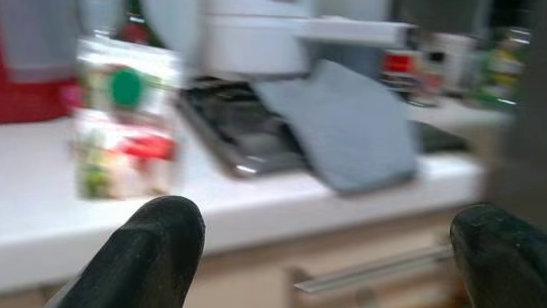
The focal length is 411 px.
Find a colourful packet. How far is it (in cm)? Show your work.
Location: (123, 120)
Endpoints: (125, 200), (127, 43)
Apparent size = sqrt((127 - 125)^2 + (200 - 43)^2) = 157 px
Physical size ≈ 12.2 cm
Depth = focal length * physical size / apparent size = 411 * 12.2 / 157 = 31.9 cm
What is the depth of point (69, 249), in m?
0.291
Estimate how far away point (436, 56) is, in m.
0.828
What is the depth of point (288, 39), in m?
0.605
